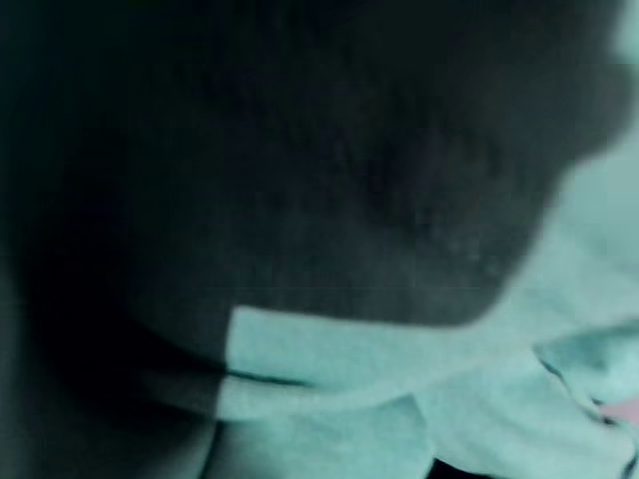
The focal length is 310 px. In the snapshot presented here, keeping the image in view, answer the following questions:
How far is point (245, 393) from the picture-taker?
7.3cm

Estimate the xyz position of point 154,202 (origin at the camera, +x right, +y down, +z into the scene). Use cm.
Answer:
(-3.3, -1.1, 6.9)

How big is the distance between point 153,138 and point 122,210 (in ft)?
0.053

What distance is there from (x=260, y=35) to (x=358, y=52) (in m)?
0.028

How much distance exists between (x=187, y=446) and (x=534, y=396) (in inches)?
4.05

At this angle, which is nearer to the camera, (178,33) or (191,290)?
(178,33)

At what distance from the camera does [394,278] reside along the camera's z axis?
0.209ft

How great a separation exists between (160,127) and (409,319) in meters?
0.066

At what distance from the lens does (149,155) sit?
0.066m

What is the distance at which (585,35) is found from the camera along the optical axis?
6.1 cm

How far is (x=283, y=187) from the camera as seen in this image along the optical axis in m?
0.067

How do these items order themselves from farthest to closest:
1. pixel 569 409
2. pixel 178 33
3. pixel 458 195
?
pixel 569 409
pixel 458 195
pixel 178 33

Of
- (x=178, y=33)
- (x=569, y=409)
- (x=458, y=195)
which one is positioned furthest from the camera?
(x=569, y=409)

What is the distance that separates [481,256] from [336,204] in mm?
30

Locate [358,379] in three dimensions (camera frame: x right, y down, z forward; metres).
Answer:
(0.013, 0.030, 0.075)

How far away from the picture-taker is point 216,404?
73 millimetres

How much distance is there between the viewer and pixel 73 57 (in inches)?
1.72

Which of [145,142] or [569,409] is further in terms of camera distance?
[569,409]

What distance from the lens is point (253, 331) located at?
0.230 ft

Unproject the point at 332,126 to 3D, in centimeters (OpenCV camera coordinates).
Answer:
(0.6, -2.8, 6.7)

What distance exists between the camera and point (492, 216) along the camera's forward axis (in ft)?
0.211

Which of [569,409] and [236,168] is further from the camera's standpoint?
[569,409]

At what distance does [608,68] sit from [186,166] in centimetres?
9.4
